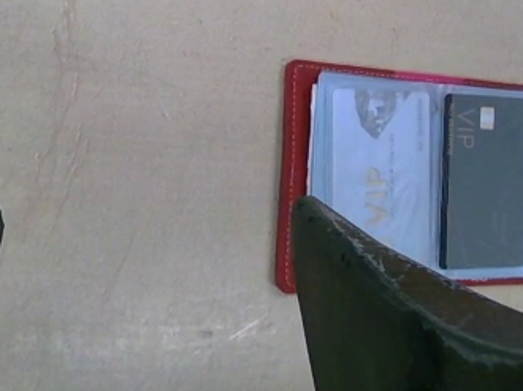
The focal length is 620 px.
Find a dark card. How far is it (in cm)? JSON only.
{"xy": [488, 182], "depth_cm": 30.4}
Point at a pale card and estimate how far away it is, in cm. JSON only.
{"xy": [371, 167], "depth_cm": 28.2}
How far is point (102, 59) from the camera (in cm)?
25.2
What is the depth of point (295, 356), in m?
0.278
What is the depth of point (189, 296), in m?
0.262
